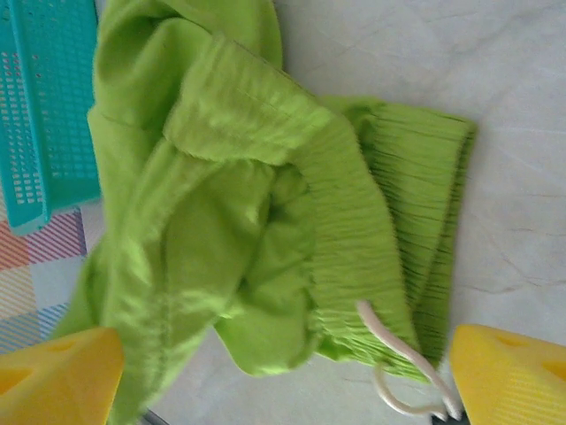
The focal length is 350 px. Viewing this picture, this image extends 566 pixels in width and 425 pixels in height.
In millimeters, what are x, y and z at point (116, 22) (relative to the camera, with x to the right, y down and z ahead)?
(-85, -99, 179)

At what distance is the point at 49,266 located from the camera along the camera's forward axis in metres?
0.67

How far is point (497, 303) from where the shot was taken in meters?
0.18

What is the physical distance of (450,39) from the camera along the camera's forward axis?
18.0cm

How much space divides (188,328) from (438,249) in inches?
5.46

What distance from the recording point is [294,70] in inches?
9.94

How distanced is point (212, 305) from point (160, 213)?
60 millimetres

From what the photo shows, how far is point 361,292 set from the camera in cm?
17.9

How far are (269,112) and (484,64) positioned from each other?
0.11m

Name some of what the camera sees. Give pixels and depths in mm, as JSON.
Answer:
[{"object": "white drawstring", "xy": [404, 348], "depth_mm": 170}, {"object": "gathered waistband", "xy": [380, 221], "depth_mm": 179}]

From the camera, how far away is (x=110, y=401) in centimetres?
8.9

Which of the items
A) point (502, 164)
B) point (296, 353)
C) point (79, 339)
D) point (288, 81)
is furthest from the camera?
point (296, 353)

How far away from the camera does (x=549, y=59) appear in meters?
0.15

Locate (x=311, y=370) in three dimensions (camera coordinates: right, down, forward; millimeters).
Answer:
(26, 126, 278)

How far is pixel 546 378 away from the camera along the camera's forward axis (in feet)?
0.21

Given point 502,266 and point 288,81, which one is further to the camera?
point 502,266

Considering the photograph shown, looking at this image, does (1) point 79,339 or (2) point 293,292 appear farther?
(2) point 293,292

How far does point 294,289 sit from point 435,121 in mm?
116
